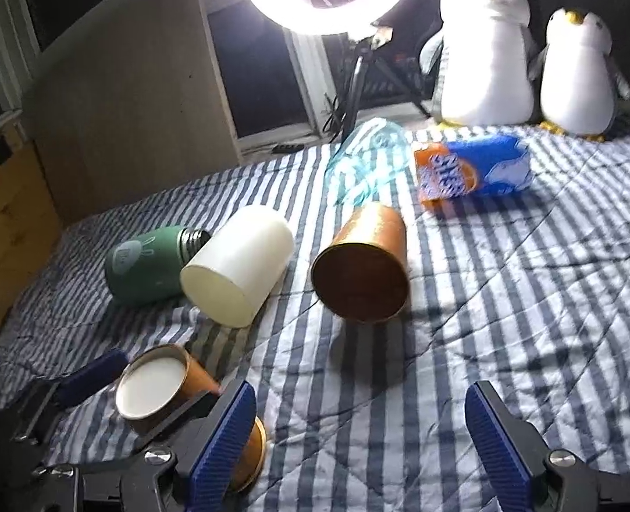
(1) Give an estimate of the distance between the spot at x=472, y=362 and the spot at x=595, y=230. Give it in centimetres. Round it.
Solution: The distance is about 20 centimetres.
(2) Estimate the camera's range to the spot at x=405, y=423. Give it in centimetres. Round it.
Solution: Estimated at 21 centimetres.
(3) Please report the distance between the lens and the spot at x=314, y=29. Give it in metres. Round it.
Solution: It's roughly 0.46 metres from the lens.
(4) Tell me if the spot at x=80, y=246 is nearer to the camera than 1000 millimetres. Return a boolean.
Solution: true
